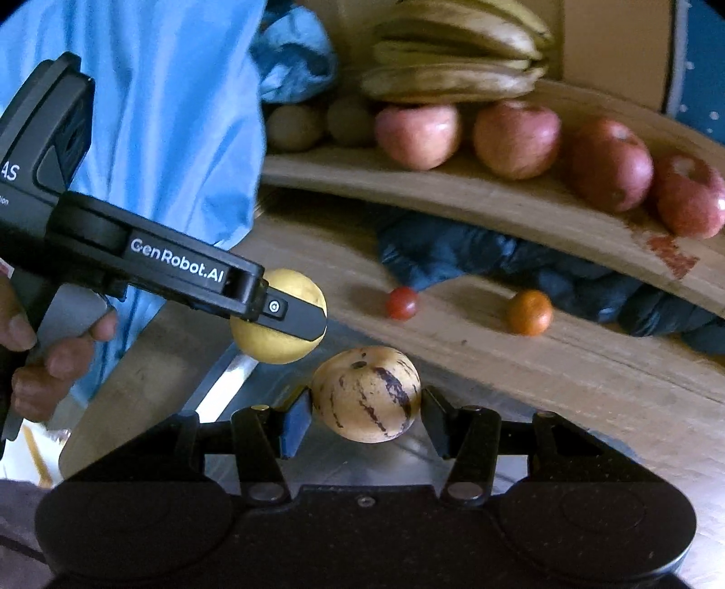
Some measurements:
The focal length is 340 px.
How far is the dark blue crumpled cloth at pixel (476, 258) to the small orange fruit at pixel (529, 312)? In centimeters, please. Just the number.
5.6
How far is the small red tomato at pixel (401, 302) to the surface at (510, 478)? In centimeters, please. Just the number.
13.7
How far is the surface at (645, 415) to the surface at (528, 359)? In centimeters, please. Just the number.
10.1
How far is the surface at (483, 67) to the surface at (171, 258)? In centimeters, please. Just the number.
20.7
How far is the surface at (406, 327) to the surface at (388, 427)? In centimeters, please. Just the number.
12.6
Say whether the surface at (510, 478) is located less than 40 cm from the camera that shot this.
Yes.
